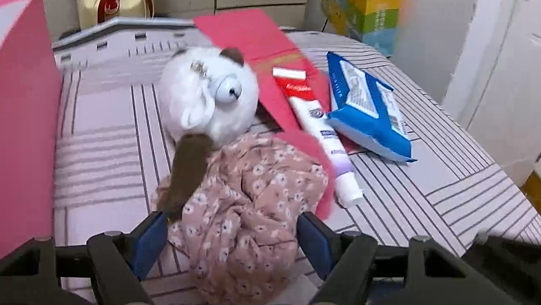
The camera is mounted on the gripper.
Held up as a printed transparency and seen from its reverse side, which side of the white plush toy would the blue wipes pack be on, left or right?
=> left
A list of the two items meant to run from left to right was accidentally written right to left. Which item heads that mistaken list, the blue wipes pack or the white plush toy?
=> the blue wipes pack
